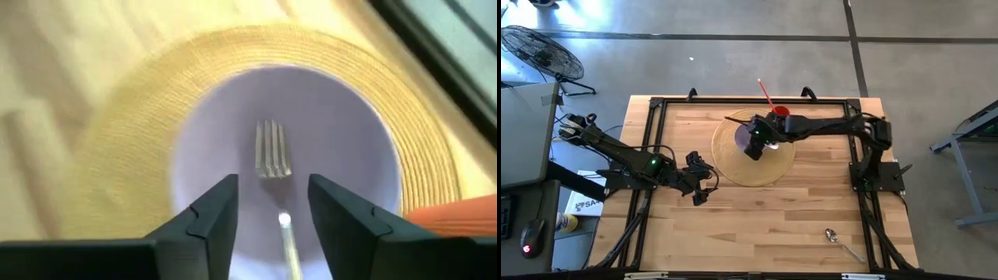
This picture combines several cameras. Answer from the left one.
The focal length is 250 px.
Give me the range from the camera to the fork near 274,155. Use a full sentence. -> Looking through the camera, the fork near 274,155 is about 198 mm away.
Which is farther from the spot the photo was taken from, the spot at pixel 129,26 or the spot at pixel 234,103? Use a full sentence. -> Out of the spot at pixel 129,26 and the spot at pixel 234,103, the one further from the camera is the spot at pixel 129,26.
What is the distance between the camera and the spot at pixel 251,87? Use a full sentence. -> The estimated depth of the spot at pixel 251,87 from the camera is 174 mm.
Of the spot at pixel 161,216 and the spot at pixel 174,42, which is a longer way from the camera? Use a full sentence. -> Measured from the camera, the farther of the spot at pixel 161,216 and the spot at pixel 174,42 is the spot at pixel 174,42.
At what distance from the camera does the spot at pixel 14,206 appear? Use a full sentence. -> The distance between the camera and the spot at pixel 14,206 comes out to 203 mm.
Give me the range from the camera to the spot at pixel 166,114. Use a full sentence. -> The spot at pixel 166,114 appears at a camera distance of 230 mm.
